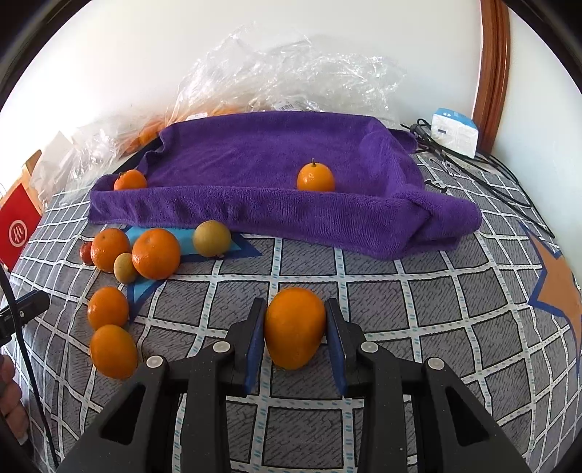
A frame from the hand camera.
The point at <189, 74> appears at a camera distance of 30.6 centimeters.
From the viewpoint of this photo, the checked cloth at <418, 309> is 12.0 centimeters away.
Along the camera's viewing axis, the point at <393, 106> is 32.3 centimeters out.
The extra depth of the purple towel at <273, 160> over the point at <433, 257> is 9.3 centimeters.
Relative to the camera, the white-blue box at <454, 132> sits at a depth of 27.0 centimeters.
The camera is separated from the point at <401, 363> by 7.0 centimeters.
